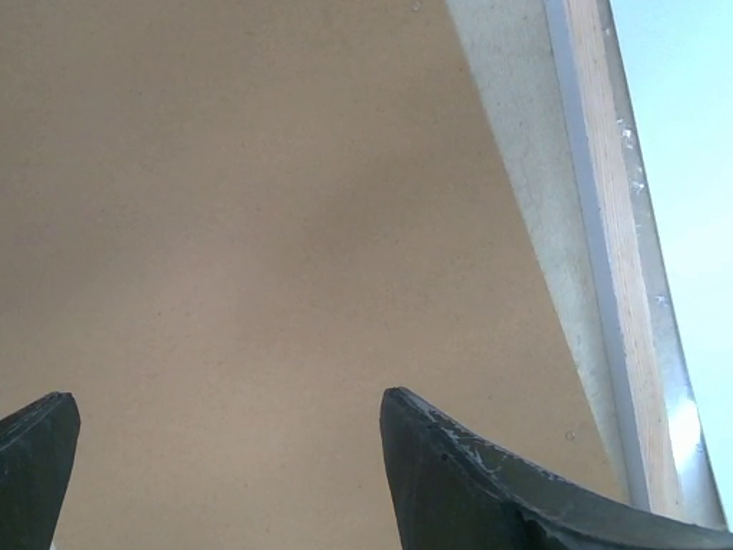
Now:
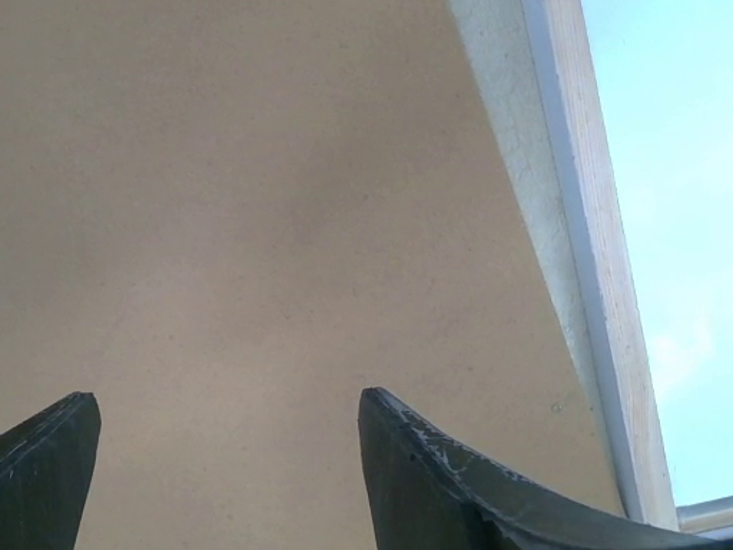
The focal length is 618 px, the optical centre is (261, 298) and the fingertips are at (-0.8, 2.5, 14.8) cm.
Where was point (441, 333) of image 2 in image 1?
[463, 364]
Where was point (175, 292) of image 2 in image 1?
[211, 317]
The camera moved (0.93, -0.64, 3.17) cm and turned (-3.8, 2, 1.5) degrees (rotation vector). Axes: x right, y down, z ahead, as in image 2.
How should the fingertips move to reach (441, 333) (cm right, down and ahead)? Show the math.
In image 1: (463, 364)
Lens distortion: small, but the point shifts too little to triangulate reliably
Depth ≈ 29.2 cm
Right of the camera = (x − centre x) × depth ÷ focal length = (441 − 261) × 29.2 ÷ 618 = 8.5 cm
Down from the camera = (y − centre y) × depth ÷ focal length = (333 − 298) × 29.2 ÷ 618 = 1.7 cm
Offset = (right, down, depth) − fingertips = (8.5, 1.7, 29.2) − (-0.8, 2.5, 14.8) = (9.3, -0.8, 14.4) cm
Is that point where the fingertips would close? no
